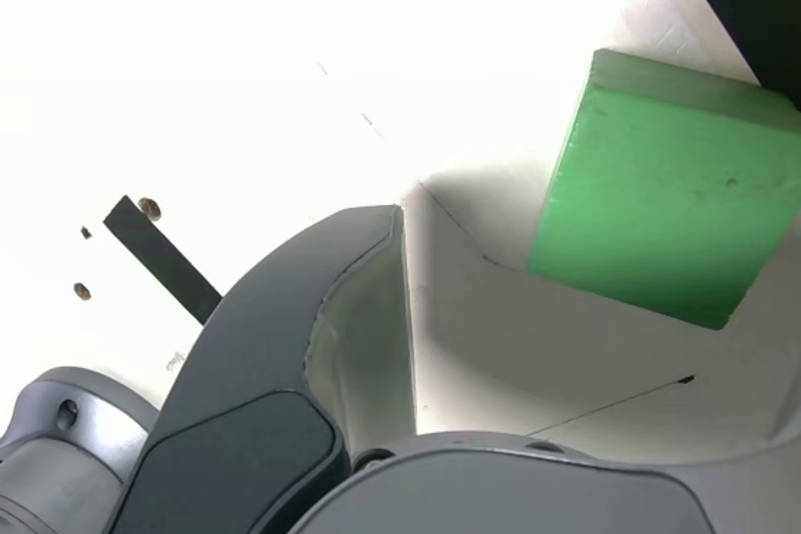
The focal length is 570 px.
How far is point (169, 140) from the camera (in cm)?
18.2
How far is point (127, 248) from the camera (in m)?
0.21
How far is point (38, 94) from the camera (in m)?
0.19
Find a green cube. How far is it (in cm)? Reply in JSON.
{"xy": [692, 191], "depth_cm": 9.9}
